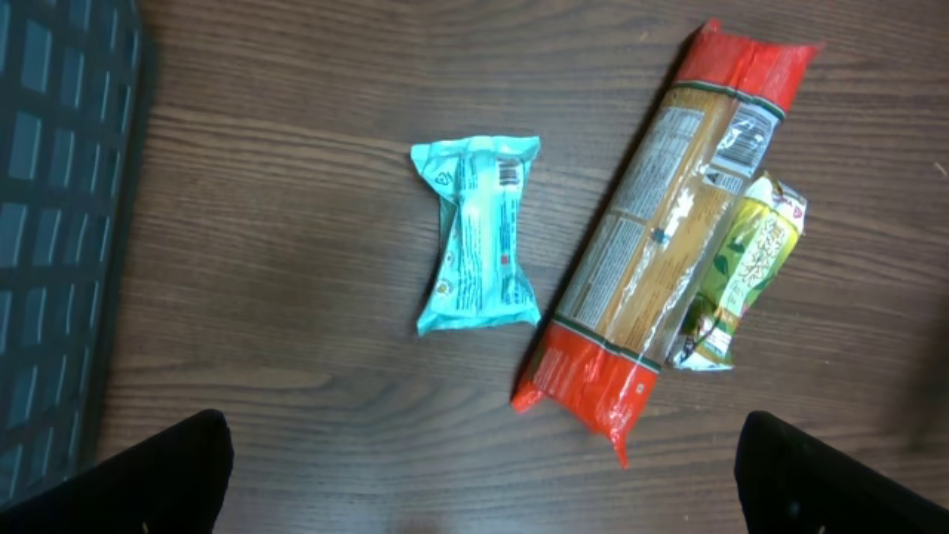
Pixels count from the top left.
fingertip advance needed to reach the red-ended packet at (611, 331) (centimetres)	18.1
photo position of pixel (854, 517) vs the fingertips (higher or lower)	lower
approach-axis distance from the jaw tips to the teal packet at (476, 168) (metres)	0.229
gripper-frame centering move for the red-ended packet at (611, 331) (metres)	right: 0.084; down: 0.095
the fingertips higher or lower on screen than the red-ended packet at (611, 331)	lower
